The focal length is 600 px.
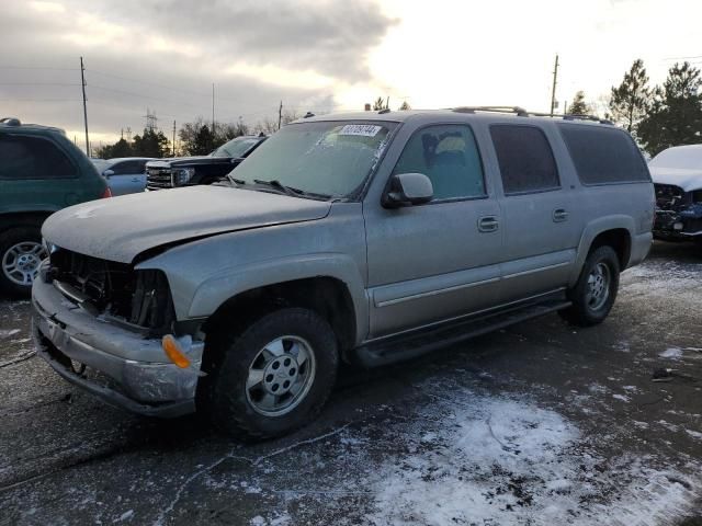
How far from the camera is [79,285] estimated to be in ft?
11.8

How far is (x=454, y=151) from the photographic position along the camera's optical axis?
168 inches

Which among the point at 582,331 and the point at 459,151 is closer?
the point at 459,151

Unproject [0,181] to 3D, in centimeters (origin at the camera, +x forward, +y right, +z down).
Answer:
(626, -366, -85)

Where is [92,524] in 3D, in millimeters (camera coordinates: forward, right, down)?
(2648, -1142, 1156)

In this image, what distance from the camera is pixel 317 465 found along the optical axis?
3193 millimetres

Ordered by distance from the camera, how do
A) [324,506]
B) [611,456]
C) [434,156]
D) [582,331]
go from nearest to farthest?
[324,506] < [611,456] < [434,156] < [582,331]

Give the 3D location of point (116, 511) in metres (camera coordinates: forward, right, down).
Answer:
(2.75, -1.07, 1.14)

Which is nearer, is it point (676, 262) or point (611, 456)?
point (611, 456)

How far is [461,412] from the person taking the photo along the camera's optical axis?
385 centimetres

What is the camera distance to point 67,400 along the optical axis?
3877 mm

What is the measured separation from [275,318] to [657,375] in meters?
3.16

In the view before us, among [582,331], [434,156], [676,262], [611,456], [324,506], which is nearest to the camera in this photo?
[324,506]

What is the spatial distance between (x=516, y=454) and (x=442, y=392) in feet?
2.94

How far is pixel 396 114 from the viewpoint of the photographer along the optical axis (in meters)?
4.20

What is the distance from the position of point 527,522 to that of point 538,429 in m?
0.98

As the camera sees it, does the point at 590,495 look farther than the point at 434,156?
No

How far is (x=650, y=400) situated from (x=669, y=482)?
1.16 m

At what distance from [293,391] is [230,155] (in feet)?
34.8

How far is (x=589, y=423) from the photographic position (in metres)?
3.76

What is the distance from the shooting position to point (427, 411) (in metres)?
3.87

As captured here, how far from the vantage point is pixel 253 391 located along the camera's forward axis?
3312 mm

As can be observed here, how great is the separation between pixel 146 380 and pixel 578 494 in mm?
2185
